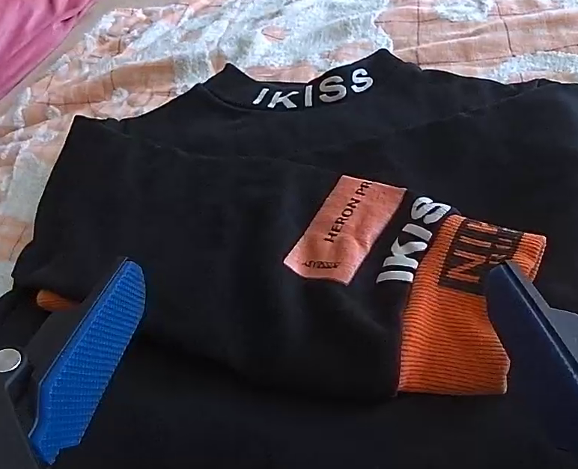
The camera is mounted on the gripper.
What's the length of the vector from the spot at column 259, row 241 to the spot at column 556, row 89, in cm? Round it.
Roughly 21 cm.

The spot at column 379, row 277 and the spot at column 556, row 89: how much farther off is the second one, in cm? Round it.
Around 4 cm deeper.

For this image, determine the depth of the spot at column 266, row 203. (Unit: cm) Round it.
I'd estimate 26 cm.

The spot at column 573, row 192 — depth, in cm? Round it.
That's 21 cm.

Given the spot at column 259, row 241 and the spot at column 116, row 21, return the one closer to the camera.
Should be the spot at column 259, row 241.

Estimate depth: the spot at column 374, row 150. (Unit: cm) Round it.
About 28 cm.

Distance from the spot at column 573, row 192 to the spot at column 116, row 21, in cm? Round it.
Best guess: 59 cm.

